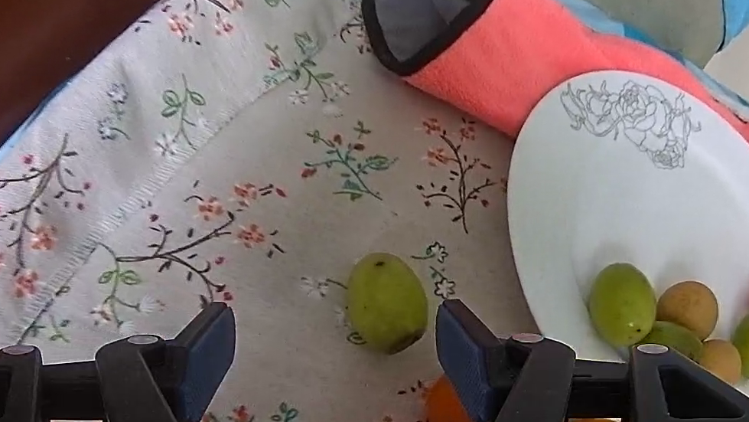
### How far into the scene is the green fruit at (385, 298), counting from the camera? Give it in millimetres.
192 millimetres

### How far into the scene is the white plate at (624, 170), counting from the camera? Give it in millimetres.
262 millimetres

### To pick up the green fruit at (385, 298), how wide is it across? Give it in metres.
0.029 metres

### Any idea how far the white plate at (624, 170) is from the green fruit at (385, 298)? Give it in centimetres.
15.2 centimetres

